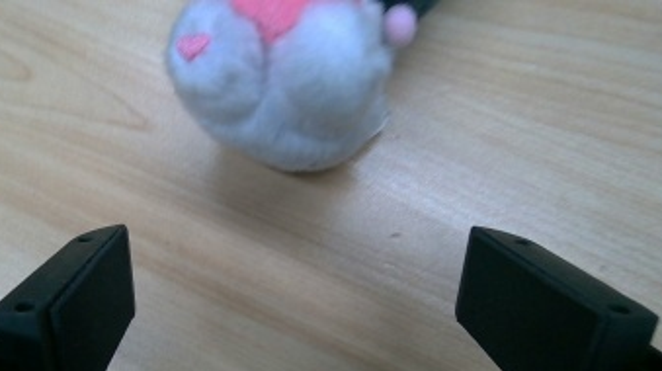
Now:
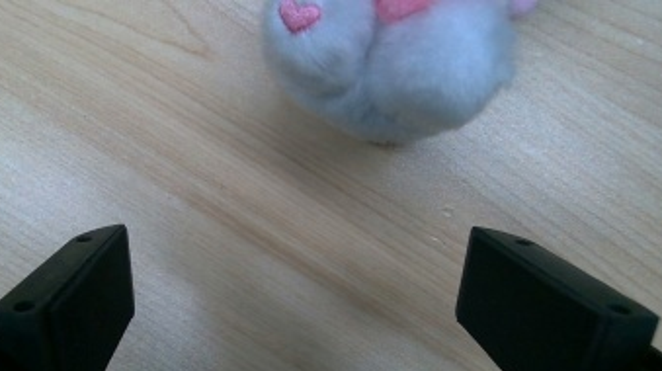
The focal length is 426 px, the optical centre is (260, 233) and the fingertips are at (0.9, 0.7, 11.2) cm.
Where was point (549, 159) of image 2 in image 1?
[484, 174]
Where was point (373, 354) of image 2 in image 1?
out of view
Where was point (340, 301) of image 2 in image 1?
[302, 346]
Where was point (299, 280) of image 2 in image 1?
[254, 328]
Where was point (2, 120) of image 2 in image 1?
out of view
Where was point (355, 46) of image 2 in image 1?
[247, 64]
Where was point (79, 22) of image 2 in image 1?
[32, 117]
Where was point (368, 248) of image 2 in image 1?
[322, 285]
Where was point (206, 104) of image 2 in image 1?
[146, 169]
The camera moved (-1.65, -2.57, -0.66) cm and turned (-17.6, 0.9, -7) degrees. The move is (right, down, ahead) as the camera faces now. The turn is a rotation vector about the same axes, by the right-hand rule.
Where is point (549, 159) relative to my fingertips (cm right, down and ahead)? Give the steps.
Match in image 1: (484, 174)
Lens distortion: small
Corrected for the turn = (484, 174) rotated by (17.6, -0.9, 7) degrees = (508, 63)
Disparity in y = 63 - 159 = -96 px
Pixels from centre = 63 - 233 = -170 px
Depth = (focal length * move down - pixels from centre * move ahead) / disparity = (426 * (-2.57) - (-170) * (-0.66)) / (-96) = (-1094.82 - 112.2) / (-96) = -1207.02 / (-96) = 12.6 cm
Right of the camera = (x - centre x) * depth / focal length = (549 - 260) * 12.6 / 426 = 8.5 cm
Down from the camera = (y - centre y) * depth / focal length = (159 - 233) * 12.6 / 426 = -2.2 cm
From the fingertips = (right, down, depth) - fingertips = (8.5, -2.2, 12.6) - (0.9, 0.7, 11.2) = (7.6, -2.9, 1.4) cm
Between the fingers? no
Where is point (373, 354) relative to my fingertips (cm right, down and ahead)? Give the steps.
Match in image 1: out of view, so can't triangulate
Depth: about 13.1 cm
Right of the camera = (x - centre x) * depth / focal length = (373 - 260) * 13.1 / 426 = 3.5 cm
Down from the camera = (y - centre y) * depth / focal length = (354 - 233) * 13.1 / 426 = 3.7 cm
From the fingertips = (right, down, depth) - fingertips = (3.5, 3.7, 13.1) - (0.9, 0.7, 11.2) = (2.6, 3.0, 1.9) cm
Between the fingers? no
